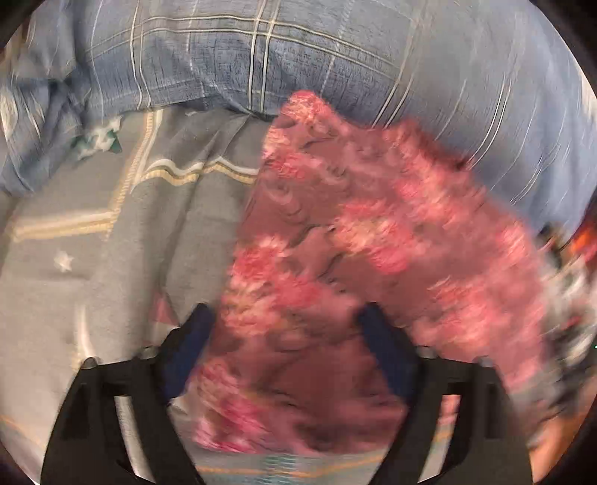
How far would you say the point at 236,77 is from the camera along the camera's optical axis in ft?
0.581

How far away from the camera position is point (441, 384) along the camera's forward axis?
0.053m

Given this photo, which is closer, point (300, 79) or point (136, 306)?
point (136, 306)

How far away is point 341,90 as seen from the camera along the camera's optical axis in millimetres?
188

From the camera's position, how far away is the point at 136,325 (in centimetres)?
9.4

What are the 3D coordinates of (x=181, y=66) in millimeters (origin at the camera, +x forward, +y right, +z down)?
(154, -105, -174)

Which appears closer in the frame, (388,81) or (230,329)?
(230,329)

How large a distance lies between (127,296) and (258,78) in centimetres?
21.2

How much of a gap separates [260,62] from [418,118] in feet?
0.581

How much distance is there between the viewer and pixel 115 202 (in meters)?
0.127

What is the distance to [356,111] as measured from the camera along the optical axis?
0.681 feet

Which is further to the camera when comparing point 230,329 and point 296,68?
point 296,68

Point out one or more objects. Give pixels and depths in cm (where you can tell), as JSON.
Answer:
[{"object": "blue plaid pillow", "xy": [261, 56], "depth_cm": 15.7}, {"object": "grey bedsheet", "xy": [75, 261]}]

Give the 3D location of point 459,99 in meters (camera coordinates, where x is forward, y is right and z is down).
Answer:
(0.163, 0.189, -0.162)

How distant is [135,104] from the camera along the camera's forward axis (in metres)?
0.171

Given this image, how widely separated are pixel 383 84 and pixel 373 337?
0.222m

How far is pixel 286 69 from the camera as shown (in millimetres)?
170

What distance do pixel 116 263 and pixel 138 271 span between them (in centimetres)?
1.7
